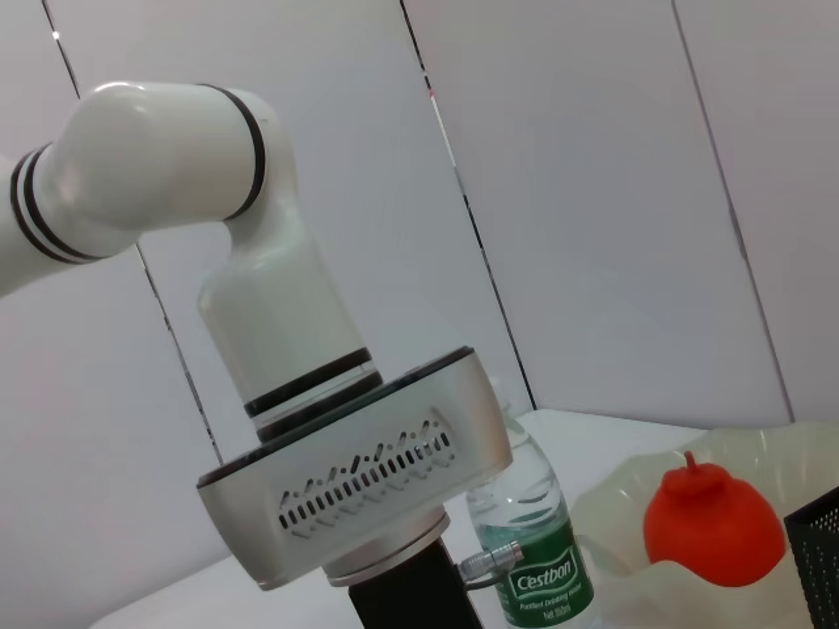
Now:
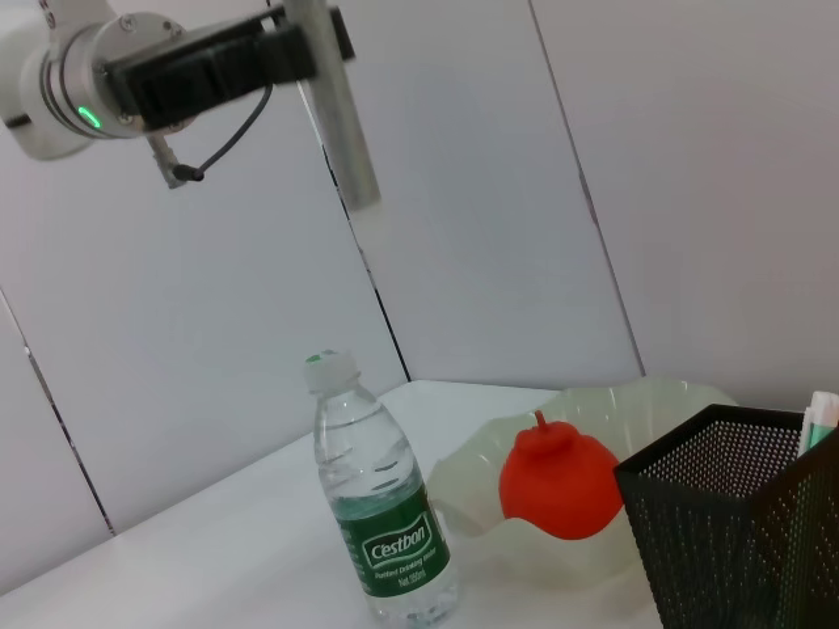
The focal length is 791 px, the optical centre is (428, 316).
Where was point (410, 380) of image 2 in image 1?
[537, 408]
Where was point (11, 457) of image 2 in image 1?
[166, 465]
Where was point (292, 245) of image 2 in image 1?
[427, 272]
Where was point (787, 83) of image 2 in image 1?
out of view
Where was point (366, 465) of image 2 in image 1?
[513, 496]
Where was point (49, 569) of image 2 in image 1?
[194, 573]
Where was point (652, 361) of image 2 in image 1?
[803, 403]
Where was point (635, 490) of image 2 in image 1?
[805, 541]
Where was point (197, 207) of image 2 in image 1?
[340, 235]
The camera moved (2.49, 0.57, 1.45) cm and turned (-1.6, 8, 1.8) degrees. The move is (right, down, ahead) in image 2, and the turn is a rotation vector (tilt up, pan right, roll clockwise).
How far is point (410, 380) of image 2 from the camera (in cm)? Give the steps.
In image 1: (537, 408)
Lens distortion: small
With the camera's turn undone = (537, 408) rotated by (1.6, -8, -1.8) degrees = (428, 383)
Shift in x = 428 - 410 = 18 px
Pixels from centre = 428 - 428 = 0 px
Depth = (focal length · move right - pixels from centre · move ahead) / shift = (791 · 2.49 - 0 · 1.45) / 18 = (1969.59 - 0) / 18 = 1969.59 / 18 = 109.4 cm
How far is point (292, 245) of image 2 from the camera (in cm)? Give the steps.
In image 1: (427, 272)
Lens distortion: small
With the camera's turn undone = (427, 272) rotated by (1.6, -8, -1.8) degrees = (314, 251)
Shift in x = 314 - 292 = 22 px
Pixels from centre = 314 - 428 = -114 px
Depth = (focal length · move right - pixels from centre · move ahead) / shift = (791 · 2.49 - (-114) · 1.45) / 22 = (1969.59 - (-165.3)) / 22 = 2134.89 / 22 = 97.0 cm
